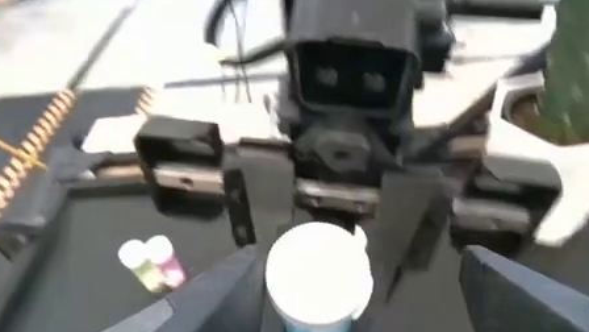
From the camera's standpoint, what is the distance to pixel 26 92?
2.662 m

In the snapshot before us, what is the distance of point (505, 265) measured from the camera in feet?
0.284

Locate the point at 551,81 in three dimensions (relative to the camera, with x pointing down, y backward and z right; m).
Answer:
(-0.080, -0.391, 0.243)

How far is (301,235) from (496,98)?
0.414 m

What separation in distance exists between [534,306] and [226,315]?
5.5 cm

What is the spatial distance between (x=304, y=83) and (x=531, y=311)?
0.432ft

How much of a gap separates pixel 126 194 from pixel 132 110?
75.07 inches

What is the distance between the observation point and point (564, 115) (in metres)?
0.394

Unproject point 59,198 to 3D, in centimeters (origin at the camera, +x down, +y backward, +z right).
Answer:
(4.5, -59.7, -31.8)

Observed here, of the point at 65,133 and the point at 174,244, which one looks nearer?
the point at 174,244

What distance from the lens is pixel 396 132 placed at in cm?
18.8

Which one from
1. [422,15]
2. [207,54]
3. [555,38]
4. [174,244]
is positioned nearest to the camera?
[422,15]

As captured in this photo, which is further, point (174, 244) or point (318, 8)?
point (174, 244)

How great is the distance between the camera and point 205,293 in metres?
0.079

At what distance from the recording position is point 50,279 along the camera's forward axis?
1.703 feet

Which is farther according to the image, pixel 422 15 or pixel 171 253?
pixel 171 253

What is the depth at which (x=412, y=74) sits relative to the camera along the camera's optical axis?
0.554 feet

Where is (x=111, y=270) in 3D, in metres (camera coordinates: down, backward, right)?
(0.126, -0.517, -0.219)

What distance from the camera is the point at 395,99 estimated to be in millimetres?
180

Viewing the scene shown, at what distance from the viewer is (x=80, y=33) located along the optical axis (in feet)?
10.508

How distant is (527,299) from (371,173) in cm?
12.2

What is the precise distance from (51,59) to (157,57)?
73.4 centimetres

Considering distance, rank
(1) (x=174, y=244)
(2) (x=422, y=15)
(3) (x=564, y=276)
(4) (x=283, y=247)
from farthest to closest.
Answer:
(1) (x=174, y=244) > (3) (x=564, y=276) > (2) (x=422, y=15) > (4) (x=283, y=247)
